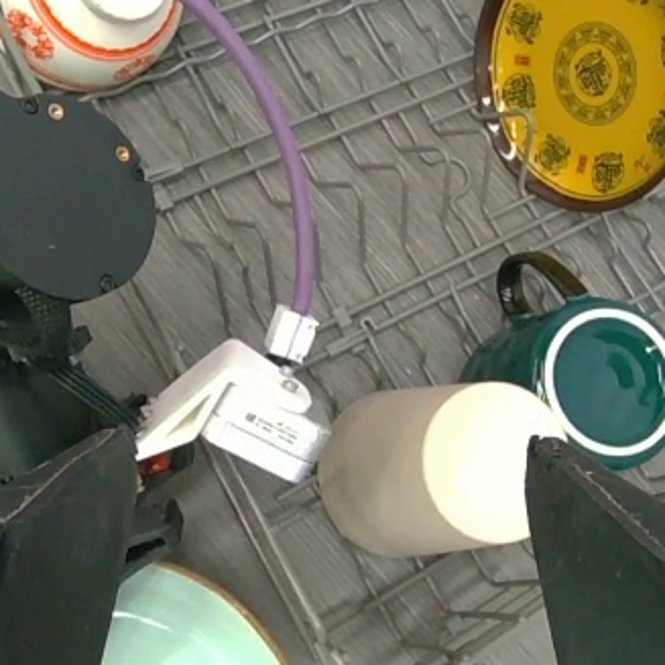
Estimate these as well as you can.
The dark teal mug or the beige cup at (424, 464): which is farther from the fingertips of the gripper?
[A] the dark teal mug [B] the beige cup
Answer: A
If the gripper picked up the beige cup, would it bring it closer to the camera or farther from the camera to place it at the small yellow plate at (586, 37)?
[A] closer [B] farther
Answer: B
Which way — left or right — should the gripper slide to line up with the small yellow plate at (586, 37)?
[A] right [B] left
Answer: A
